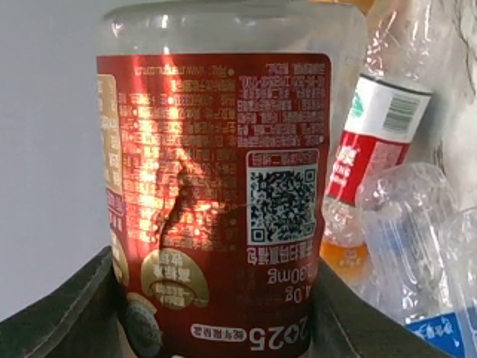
[request] In the camera's view, which direction should the gripper travel to reach the bottle at (410, 17), left or right?
[reply] right
[request] Would rotating the camera to the left push the bottle at (410, 17) further from the centre of view?
[reply] yes
[request] Viewing this photo on a small screen that starts at the top and scrolls down, which of the blue label at (440, 330) or the bottle at (410, 17) comes into view first?
[reply] the bottle
